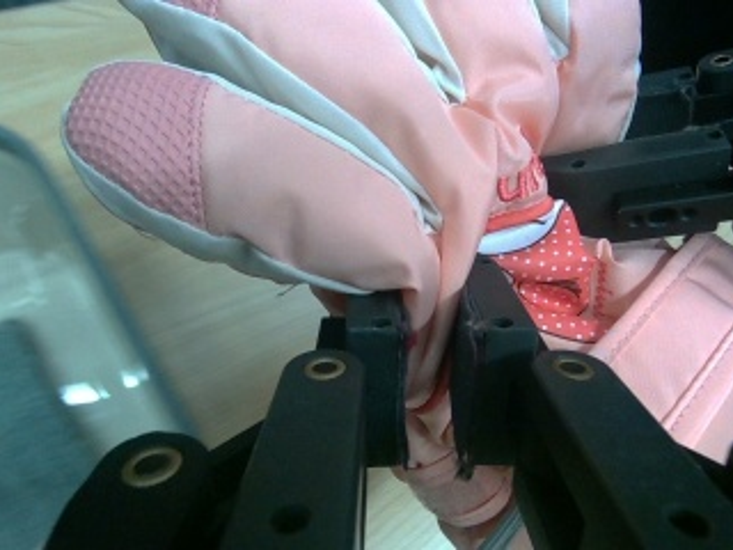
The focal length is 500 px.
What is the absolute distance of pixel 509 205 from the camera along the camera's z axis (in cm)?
9.6

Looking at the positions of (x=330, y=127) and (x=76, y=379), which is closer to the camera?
(x=330, y=127)

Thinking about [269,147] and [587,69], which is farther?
[587,69]

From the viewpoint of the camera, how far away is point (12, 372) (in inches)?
8.59

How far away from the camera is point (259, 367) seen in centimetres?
26.5

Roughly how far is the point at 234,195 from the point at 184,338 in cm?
21.3

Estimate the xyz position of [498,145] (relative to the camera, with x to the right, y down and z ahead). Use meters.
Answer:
(0.024, -0.024, 0.090)

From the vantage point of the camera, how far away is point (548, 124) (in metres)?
0.096

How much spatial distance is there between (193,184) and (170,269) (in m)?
0.227

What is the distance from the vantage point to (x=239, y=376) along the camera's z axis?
0.854 ft

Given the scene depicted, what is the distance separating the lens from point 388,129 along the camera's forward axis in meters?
0.080

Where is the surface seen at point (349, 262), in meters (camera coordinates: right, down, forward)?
(-0.003, -0.002, 0.080)

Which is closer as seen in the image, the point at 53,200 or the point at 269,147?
the point at 269,147

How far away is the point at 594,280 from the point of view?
97 millimetres

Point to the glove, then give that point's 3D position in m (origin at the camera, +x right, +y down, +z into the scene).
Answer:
(347, 147), at (-0.003, -0.020, 0.078)

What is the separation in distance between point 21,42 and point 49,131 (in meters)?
0.078

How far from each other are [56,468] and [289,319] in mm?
126

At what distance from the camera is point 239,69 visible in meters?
0.073
